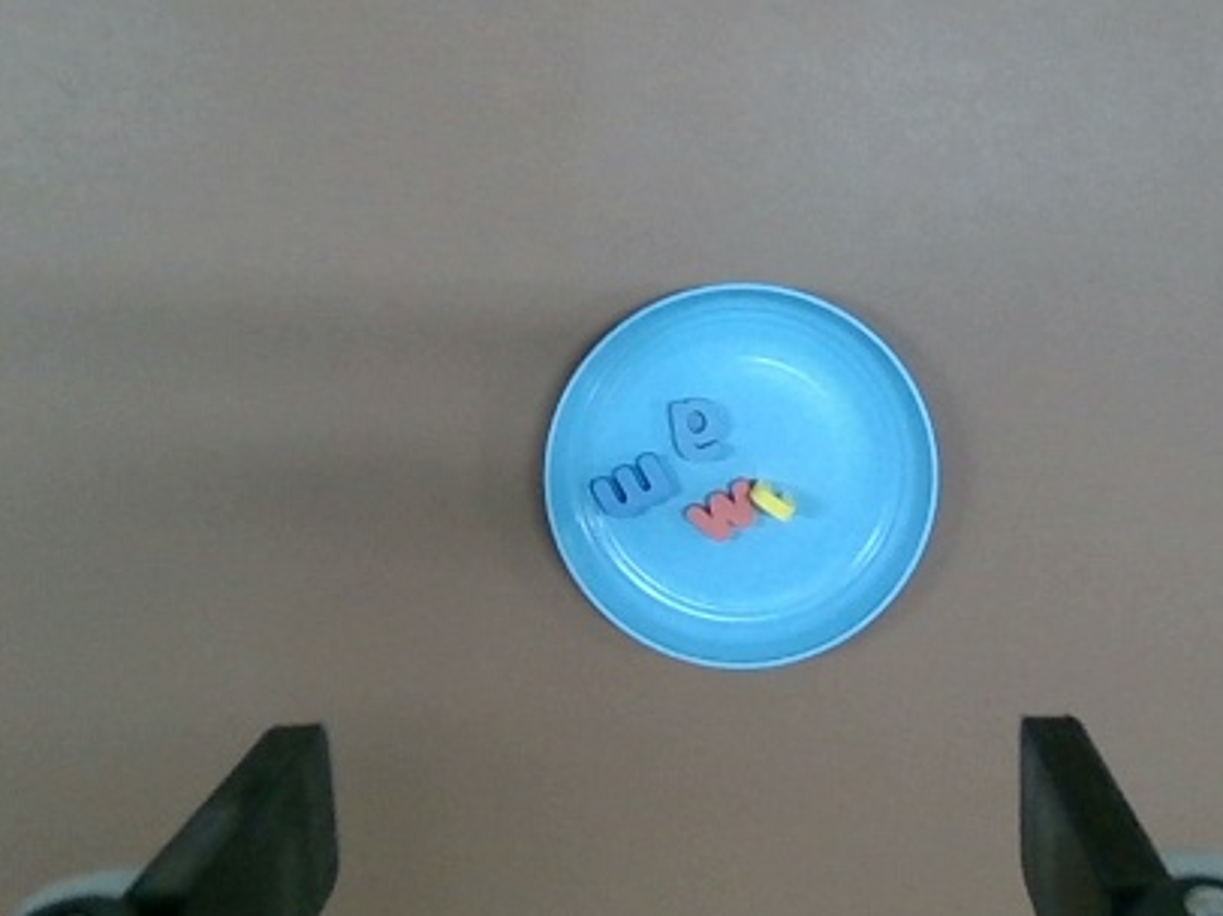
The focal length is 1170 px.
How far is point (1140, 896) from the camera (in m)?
0.111
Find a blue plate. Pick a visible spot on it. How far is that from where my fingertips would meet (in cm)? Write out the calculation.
Where the fingertips would meet: pixel (680, 736), depth ~ 16.4 cm
Blue plate: pixel (739, 384), depth ~ 60.0 cm
Forward = object depth - fingertip depth = 60.0 - 16.4 = 43.6 cm
Right of the fingertips ~ 0.2 cm
Down from the fingertips ~ -2.3 cm
Straight-line distance = sqrt(forward**2 + right**2 + down**2) = sqrt(43.6**2 + 0.2**2 + (-2.3)**2) = 43.7 cm
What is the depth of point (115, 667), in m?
0.617
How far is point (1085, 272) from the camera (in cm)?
59.8
